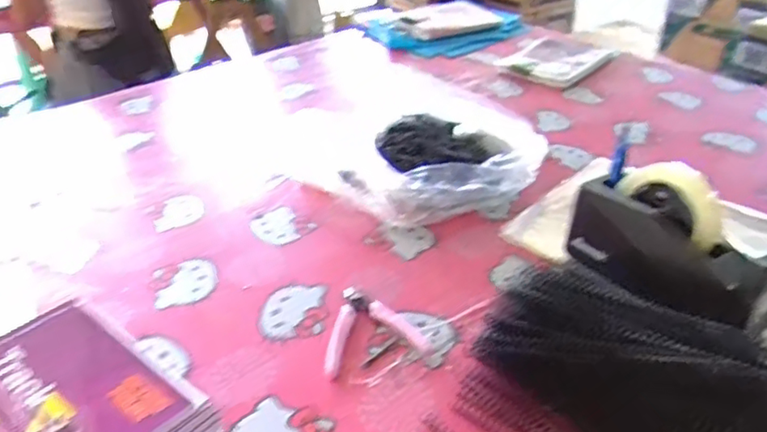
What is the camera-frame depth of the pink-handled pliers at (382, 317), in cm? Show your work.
Opposite edges: (326, 348), (433, 348)
Real span across the line of sight ≈ 10.8 cm
Span in pixels = 433 − 326 = 107 px
Focal length ≈ 600 px
Distance from the camera = focal length × real span ÷ span in pixels = 600 × 10.8 ÷ 107 = 60.6 cm
